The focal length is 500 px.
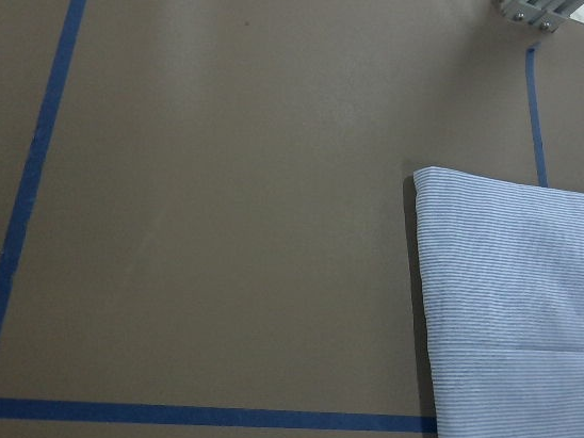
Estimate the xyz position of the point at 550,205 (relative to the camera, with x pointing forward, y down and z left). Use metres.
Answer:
(0.422, -0.012, -0.223)

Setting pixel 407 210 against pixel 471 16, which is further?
pixel 471 16

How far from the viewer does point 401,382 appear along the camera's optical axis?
338 millimetres

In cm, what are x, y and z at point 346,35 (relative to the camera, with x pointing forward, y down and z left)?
(41.3, -15.4, -4.6)

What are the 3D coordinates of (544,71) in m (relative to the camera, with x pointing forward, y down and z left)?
(0.478, -0.144, -0.247)

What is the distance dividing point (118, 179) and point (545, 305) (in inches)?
13.07

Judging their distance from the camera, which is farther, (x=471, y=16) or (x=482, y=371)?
(x=471, y=16)

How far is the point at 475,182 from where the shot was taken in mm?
398

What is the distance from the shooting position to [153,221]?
0.318 m

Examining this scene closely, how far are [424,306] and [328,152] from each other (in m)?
0.133

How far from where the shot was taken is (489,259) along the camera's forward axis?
0.383 metres

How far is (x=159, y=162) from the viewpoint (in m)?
0.330

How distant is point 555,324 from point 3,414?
0.381m

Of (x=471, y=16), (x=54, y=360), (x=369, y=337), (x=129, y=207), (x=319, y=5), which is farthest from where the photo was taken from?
(x=471, y=16)

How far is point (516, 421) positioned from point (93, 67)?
0.383m

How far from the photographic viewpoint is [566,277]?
0.406 meters

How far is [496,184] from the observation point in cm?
40.7

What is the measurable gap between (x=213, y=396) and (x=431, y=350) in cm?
15.4

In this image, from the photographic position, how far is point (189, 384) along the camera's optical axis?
296mm

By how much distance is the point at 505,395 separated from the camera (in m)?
0.354

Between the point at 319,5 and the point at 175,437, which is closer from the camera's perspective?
the point at 175,437

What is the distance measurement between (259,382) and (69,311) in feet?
0.391

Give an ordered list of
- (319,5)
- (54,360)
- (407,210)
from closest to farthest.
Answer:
(54,360) → (407,210) → (319,5)
